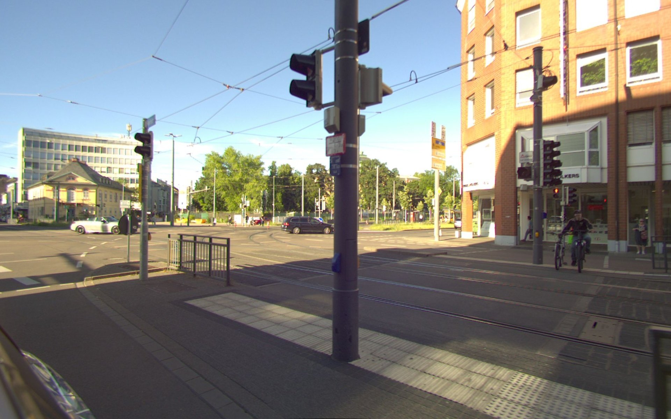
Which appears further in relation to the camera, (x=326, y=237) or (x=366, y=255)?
(x=326, y=237)

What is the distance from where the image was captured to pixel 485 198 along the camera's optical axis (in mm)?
27471

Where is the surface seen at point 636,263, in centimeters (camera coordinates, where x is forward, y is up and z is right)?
(1279, -197, 1123)

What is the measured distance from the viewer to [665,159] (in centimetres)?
1574

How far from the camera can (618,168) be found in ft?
54.7

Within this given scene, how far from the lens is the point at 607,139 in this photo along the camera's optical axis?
17.2 metres

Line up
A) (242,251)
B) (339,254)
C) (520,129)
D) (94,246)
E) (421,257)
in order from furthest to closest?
(520,129), (94,246), (242,251), (339,254), (421,257)

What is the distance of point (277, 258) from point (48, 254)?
877 cm

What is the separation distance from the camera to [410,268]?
10072 mm

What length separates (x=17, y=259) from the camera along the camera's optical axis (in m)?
11.7

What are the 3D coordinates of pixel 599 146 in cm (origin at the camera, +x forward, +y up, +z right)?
(1717, 298, 1328)

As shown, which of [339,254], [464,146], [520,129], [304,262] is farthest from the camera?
[464,146]

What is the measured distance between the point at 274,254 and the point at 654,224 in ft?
65.7

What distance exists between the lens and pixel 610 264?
38.7 feet

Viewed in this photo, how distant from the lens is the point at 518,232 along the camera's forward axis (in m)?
20.0

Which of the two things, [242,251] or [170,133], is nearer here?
[242,251]

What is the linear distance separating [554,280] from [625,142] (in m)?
13.0

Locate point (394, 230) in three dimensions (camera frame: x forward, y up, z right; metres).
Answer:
(39.25, -2.45, 7.20)

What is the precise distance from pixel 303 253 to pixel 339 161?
10879 mm

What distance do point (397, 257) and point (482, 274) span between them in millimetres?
3820

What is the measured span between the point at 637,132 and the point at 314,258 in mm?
16533

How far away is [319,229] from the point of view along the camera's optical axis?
29.6m

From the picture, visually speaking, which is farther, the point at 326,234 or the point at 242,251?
the point at 326,234
